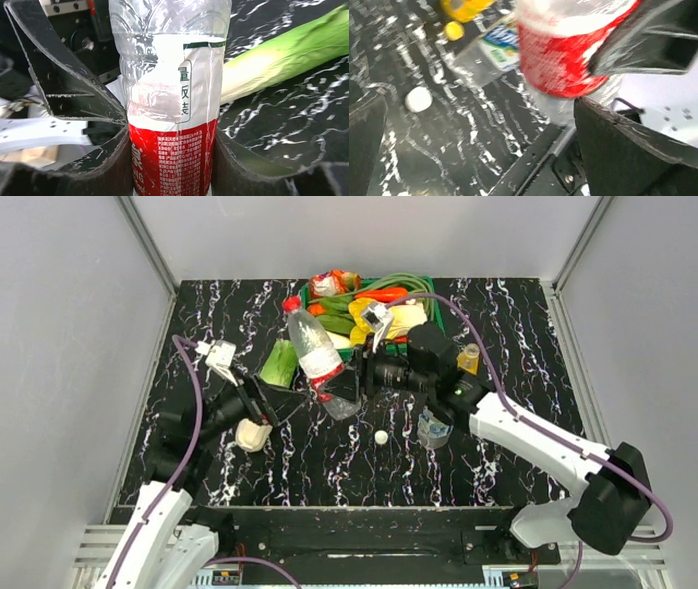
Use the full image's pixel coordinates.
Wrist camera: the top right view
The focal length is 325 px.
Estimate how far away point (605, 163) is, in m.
0.11
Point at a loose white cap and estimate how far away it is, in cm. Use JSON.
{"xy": [418, 99], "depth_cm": 43.4}
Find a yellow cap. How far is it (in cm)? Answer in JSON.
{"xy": [454, 31], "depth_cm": 54.9}
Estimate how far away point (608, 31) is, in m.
0.15
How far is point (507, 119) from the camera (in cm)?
55.0
